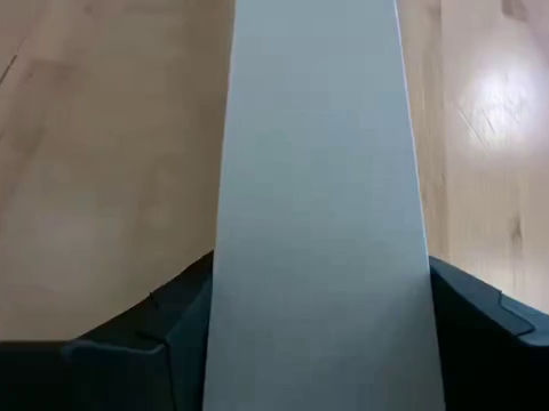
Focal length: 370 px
shallower of the long flat white strip at x=319, y=171 and point x=114, y=67 - the long flat white strip at x=319, y=171
deeper object, point x=102, y=171 vs point x=530, y=175 - point x=530, y=175
point x=104, y=25 distance from viewpoint - 148 mm
3D distance between point x=104, y=25 and the long flat white strip at x=319, y=171 - 117 mm
point x=452, y=174 camera depth - 174 mm
lens-to-point x=292, y=206 distance - 83 mm
point x=398, y=289 depth from viewpoint - 77 mm
